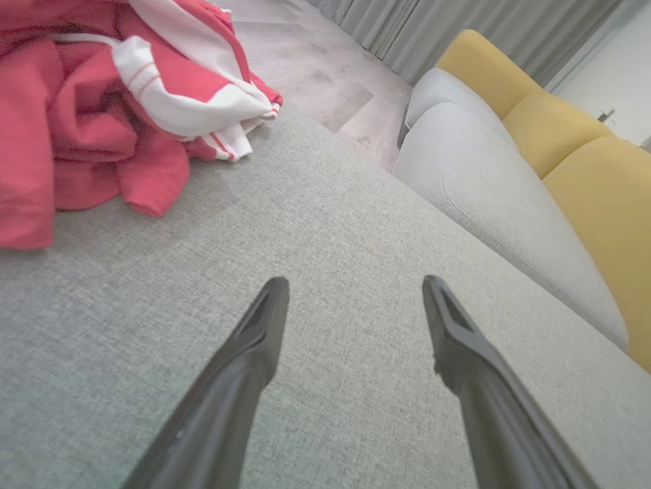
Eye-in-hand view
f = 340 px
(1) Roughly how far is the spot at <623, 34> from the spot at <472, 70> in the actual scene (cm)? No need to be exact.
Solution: 118 cm.
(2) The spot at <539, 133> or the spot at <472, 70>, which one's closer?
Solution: The spot at <539, 133>.
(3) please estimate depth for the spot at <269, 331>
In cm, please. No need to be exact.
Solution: 9 cm.
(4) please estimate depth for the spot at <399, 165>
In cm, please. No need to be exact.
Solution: 108 cm.
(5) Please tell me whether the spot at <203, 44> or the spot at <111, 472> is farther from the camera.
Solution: The spot at <203, 44>.
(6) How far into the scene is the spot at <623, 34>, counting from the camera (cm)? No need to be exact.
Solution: 231 cm.
